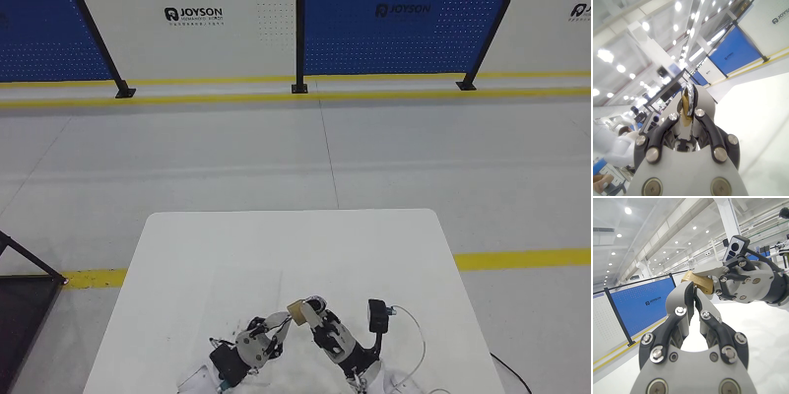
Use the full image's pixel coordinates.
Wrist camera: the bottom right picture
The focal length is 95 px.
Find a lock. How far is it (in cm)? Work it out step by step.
Location: (698, 282)
Edge pixels: (684, 274), (713, 288)
Apparent size = √((713 − 684)² + (288 − 274)²) = 32 px
Physical size ≈ 5.2 cm
Distance = focal length × physical size / apparent size = 95 × 5.2 / 32 = 15.4 cm
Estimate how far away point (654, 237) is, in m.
6.961
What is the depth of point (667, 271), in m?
8.448
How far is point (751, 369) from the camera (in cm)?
21.7
